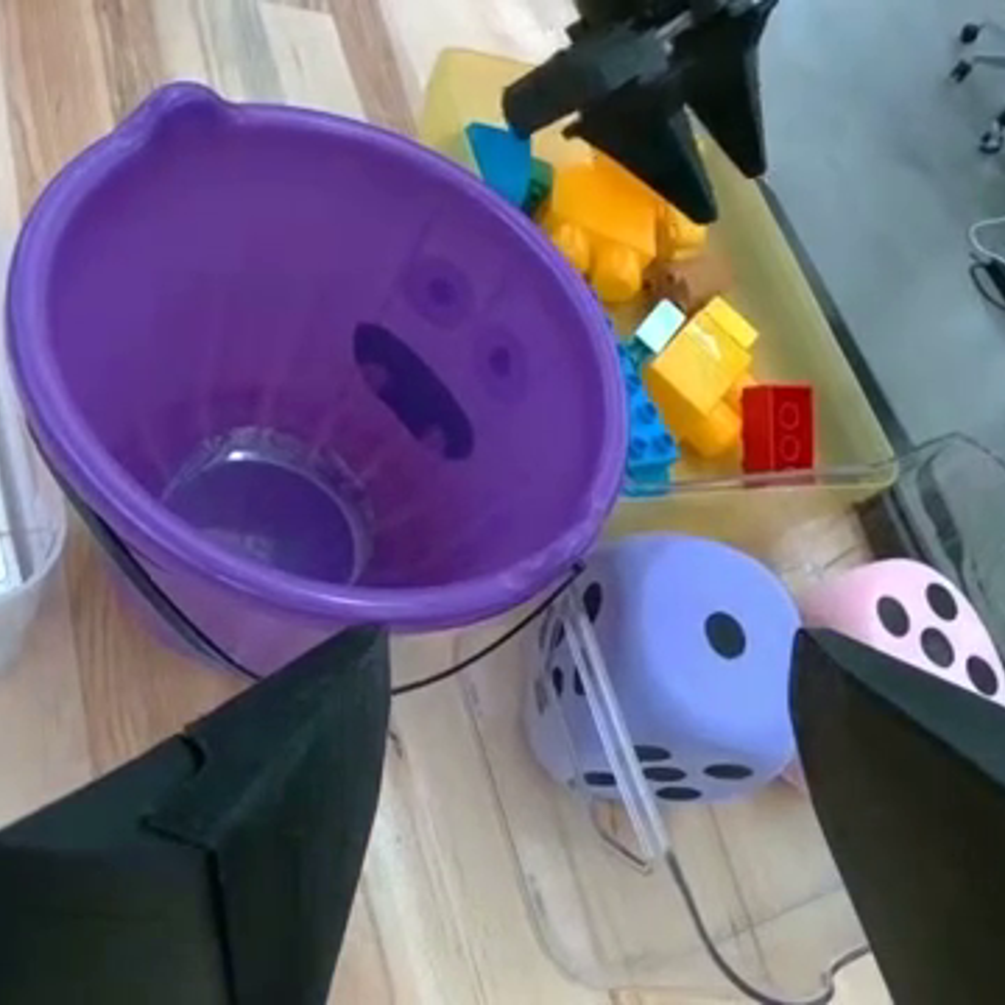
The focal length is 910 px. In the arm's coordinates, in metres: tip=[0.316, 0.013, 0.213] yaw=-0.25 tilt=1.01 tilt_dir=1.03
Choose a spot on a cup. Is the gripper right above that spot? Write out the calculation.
Cup: pixel (316, 395)
Where the gripper would land: (242, 930)
Error right in the image ~ -0.008 m (as if seen from straight overhead; perspective puts the point's pixel right of the landing spot)
Error up in the image ~ 0.187 m
Image right, in the arm's axes = (cos(yaw), sin(yaw)) = (cos(-0.25), sin(-0.25)) = (0.969, -0.247)
Image up, in the arm's axes = (-sin(yaw), cos(yaw)) = (0.247, 0.969)
Move = error right * image right + error up * image up = -0.008 * (0.969, -0.247) + 0.187 * (0.247, 0.969) = (0.038, 0.183) m
Goal = tip + move = (0.316, 0.013) + (0.038, 0.183) = (0.354, 0.196) m
Distance to move = sqrt(0.038**2 + 0.183**2) = 0.187 m
Lined up (within 0.02 m)? 0.187 >= 0.02, so no
